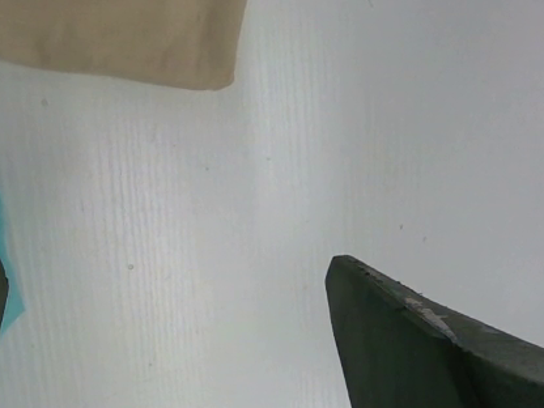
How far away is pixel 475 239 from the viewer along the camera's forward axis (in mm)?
377

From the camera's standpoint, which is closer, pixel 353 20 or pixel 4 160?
pixel 4 160

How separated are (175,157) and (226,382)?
12.6cm

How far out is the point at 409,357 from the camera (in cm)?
10.5

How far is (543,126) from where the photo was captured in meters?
0.388

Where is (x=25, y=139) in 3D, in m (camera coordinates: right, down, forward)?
(-0.104, -0.028, 0.225)

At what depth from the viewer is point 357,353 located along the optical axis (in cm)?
13.1

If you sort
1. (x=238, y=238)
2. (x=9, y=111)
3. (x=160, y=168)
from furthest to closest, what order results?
(x=238, y=238) → (x=160, y=168) → (x=9, y=111)

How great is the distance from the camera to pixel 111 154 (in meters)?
0.246

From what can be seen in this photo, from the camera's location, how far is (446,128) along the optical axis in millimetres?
346

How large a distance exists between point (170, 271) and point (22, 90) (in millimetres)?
109

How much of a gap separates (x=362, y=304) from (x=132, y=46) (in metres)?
0.153

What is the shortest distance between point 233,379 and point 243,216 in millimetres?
90

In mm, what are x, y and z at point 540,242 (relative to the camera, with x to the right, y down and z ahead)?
(175, 25, 410)

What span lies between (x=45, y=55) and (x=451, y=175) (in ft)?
0.802

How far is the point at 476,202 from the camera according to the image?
0.371m

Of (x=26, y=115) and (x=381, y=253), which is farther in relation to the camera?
(x=381, y=253)

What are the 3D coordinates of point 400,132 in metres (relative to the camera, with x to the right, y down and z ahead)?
(0.069, -0.040, 0.329)

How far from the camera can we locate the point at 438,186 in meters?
0.352

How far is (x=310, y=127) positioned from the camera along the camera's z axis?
0.979ft

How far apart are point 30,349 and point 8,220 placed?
0.062m

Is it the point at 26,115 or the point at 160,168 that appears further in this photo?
the point at 160,168

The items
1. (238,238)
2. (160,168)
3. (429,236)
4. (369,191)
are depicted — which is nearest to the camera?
(160,168)
